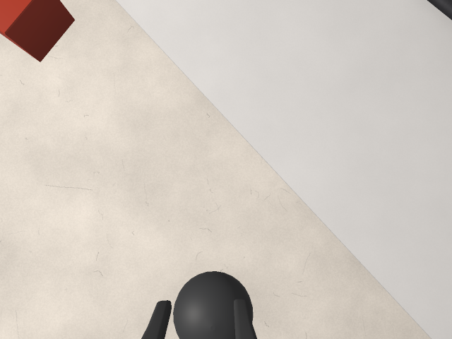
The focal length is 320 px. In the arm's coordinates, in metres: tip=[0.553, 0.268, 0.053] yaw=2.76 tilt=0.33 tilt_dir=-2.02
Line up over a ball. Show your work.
Ball: pixel (208, 306)
Spot straight below the gripper: (203, 298)
Gap right in the picture ≈ 0.002 m
Gap up in the picture ≈ -0.002 m
Picture right, in the arm's axes = (cos(yaw), sin(yaw)) = (cos(2.76), sin(2.76)) = (-0.928, 0.372)
Picture up, in the arm's axes = (-sin(yaw), cos(yaw)) = (-0.372, -0.928)
Move = gap right · picture right + gap up · picture up = 0.002 · (-0.928, 0.372) + (-0.002) · (-0.372, -0.928) = (-0.001, 0.003) m
Target = tip + move = (0.553, 0.268) + (-0.001, 0.003) = (0.552, 0.271) m
Length of the move = √((-0.001)² + 0.003²) = 0.003 m
Lined up before moving (within 0.02 m)? 0.003 < 0.02, so yes
